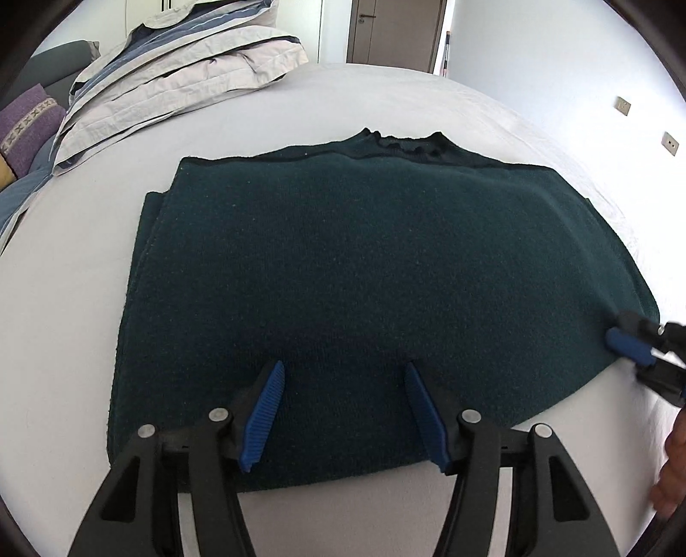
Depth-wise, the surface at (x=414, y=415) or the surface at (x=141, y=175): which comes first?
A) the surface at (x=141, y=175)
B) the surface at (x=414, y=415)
B
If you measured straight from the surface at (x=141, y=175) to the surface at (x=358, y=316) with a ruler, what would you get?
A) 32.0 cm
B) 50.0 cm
A
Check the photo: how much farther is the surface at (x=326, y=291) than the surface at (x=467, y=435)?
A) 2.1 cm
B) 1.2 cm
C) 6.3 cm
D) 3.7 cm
C
